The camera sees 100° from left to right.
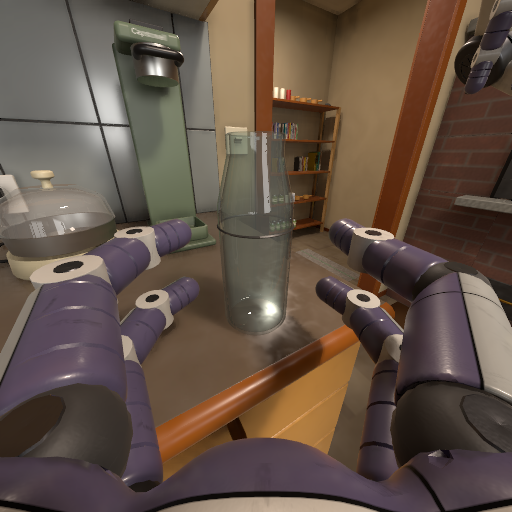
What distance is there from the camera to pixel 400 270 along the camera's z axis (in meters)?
0.117

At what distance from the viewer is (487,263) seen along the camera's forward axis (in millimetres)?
1202

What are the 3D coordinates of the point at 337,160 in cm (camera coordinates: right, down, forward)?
(106.9, -125.2, 279.1)

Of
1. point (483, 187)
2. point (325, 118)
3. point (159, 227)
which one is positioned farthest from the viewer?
point (325, 118)

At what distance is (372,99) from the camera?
7.432 feet

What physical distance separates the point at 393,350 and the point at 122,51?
0.574m

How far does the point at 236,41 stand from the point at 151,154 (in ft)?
1.463

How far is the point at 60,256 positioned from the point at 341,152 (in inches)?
120.37

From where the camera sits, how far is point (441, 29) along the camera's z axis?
1.023m

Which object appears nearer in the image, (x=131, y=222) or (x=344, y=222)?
(x=344, y=222)

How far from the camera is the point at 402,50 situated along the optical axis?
76.99 inches

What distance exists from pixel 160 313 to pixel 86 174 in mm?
572

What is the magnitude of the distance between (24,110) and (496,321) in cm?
76.1

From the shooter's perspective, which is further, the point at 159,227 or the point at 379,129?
the point at 379,129

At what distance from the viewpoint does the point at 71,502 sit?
3.4cm

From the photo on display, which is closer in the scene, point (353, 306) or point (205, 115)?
point (353, 306)

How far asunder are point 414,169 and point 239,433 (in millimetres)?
1601

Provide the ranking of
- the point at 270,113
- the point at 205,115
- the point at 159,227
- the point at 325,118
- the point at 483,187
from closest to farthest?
the point at 159,227 → the point at 205,115 → the point at 270,113 → the point at 483,187 → the point at 325,118

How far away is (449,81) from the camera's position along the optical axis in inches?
45.39

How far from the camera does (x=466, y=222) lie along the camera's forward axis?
1.241m

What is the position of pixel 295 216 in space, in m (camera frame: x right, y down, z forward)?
(0.592, -0.592, 3.191)

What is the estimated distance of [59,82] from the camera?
1.513ft

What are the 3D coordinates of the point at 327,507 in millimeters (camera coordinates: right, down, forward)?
(9, 33, 28)
